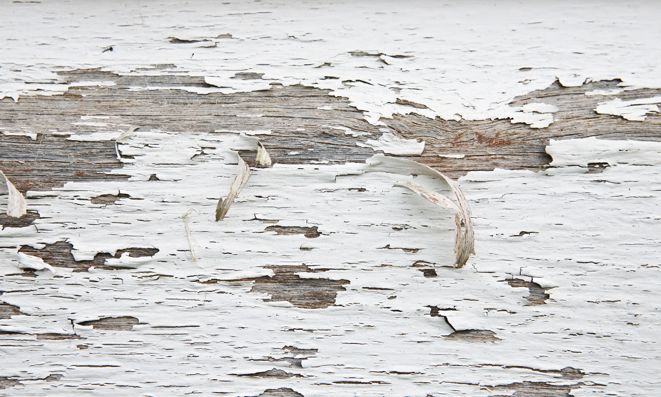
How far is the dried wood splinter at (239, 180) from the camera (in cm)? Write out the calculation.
Endpoints: (269, 155), (215, 215)
Actual span ≈ 3.0 cm
Apparent span = √((269 − 215)² + (215 − 155)²) = 81 px
Focal length ≈ 2650 px
Distance from the camera = focal length × actual span / apparent span = 2650 × 3.0 / 81 = 98.1 cm
